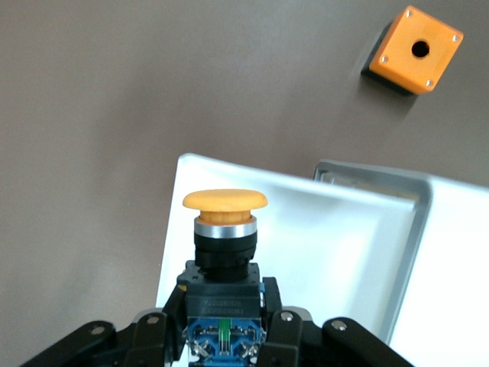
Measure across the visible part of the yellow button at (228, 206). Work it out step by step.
Real size ≈ 3.5 cm
Edges: (186, 206), (263, 206)
Size in the image = 263 - 186 = 77 px
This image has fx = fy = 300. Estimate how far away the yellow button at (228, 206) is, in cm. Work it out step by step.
Distance = focal length · real size / size in the image = 300 · 3.5 / 77 = 13.6 cm
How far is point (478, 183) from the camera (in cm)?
44.2
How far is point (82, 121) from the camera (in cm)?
44.4
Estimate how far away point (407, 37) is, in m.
0.354
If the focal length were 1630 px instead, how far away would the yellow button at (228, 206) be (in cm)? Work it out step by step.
Distance = focal length · real size / size in the image = 1630 · 3.5 / 77 = 74.1 cm
